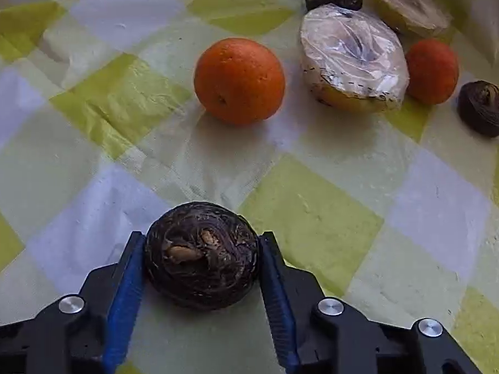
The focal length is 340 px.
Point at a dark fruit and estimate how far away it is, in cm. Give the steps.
Location: (201, 263)
Edge pixels: (144, 256), (258, 256)
Size in pixels = 258 − 144 = 114 px
True size ≈ 3.8 cm
Depth = focal length × true size / size in pixels = 340 × 3.8 / 114 = 11.3 cm
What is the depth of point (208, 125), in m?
0.164
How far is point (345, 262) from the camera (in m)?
0.127
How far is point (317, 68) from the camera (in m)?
0.150
